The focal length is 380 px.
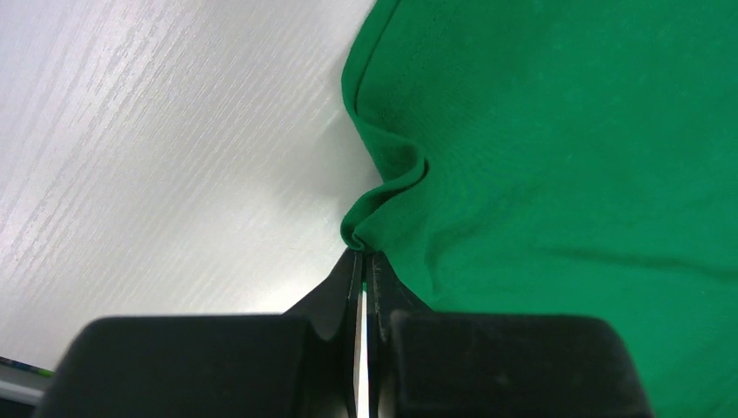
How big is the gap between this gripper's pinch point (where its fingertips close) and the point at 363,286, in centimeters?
4.6

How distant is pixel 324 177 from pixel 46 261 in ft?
0.404

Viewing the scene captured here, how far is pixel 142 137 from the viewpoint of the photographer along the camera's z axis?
142 mm

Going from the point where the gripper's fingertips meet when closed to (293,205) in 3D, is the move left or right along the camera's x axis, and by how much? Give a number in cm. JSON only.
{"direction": "left", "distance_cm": 3.0}

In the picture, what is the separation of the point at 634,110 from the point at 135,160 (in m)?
0.214

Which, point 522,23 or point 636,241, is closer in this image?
point 522,23

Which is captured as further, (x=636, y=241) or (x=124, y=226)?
(x=636, y=241)

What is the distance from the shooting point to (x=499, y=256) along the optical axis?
0.193 m

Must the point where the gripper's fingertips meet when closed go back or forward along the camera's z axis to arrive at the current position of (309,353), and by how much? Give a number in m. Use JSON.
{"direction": "back", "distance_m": 0.109}

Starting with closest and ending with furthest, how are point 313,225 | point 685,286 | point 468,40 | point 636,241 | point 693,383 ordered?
point 468,40 → point 313,225 → point 636,241 → point 685,286 → point 693,383

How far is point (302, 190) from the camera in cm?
16.3

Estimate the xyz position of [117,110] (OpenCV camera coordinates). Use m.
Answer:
(-0.092, -0.036, 0.136)

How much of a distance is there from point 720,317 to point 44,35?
0.374 metres

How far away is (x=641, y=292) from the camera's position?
0.223m

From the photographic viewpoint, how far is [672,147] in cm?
17.9

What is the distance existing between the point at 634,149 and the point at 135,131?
0.217 metres

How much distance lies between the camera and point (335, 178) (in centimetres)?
16.3

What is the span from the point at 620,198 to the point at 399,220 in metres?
0.116

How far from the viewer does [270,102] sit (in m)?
0.144

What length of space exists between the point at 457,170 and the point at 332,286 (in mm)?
92

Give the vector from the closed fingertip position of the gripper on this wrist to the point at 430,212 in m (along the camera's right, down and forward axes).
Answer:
(0.032, -0.017, 0.025)

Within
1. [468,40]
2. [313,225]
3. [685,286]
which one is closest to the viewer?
[468,40]

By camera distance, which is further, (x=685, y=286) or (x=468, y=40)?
(x=685, y=286)

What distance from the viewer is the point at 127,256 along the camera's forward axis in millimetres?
163

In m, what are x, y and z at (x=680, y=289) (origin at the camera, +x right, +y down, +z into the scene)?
(0.190, 0.048, 0.226)

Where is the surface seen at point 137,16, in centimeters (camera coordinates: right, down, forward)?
(-7.7, -6.4, 12.4)

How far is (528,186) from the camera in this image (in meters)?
0.177
